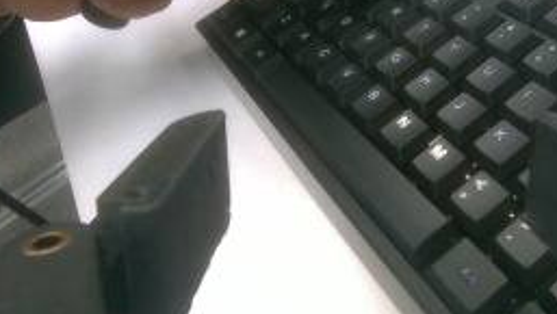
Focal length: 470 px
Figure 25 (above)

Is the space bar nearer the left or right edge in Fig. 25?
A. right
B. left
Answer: A. right
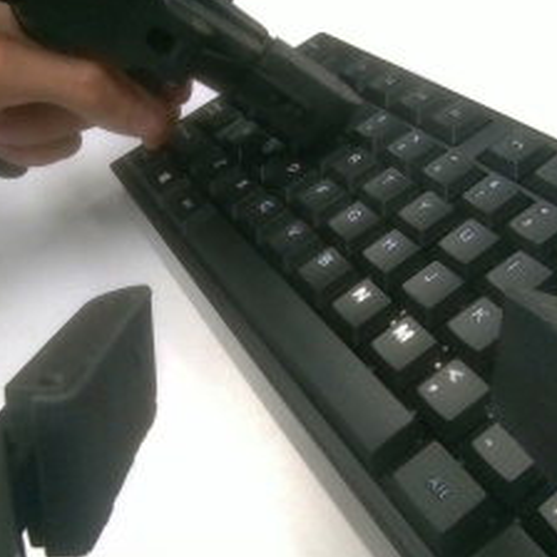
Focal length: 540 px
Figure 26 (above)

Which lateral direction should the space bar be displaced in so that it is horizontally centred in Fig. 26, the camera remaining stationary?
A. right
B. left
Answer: B. left
